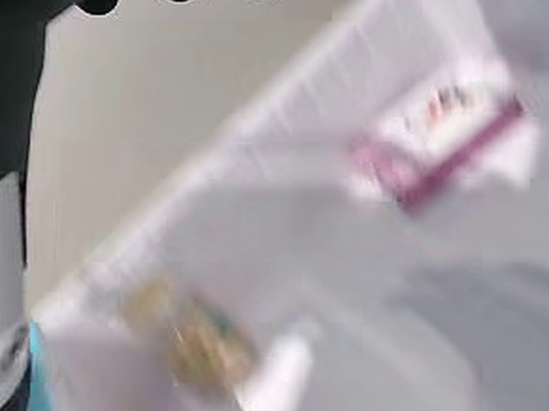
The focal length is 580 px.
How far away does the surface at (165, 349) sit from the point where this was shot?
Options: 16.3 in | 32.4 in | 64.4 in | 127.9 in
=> 16.3 in
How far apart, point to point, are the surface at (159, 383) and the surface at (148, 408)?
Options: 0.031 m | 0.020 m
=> 0.020 m
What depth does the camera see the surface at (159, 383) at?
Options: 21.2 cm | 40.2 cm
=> 40.2 cm
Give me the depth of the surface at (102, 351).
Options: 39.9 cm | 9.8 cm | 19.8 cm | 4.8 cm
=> 39.9 cm
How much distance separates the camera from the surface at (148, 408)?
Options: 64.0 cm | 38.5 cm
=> 38.5 cm
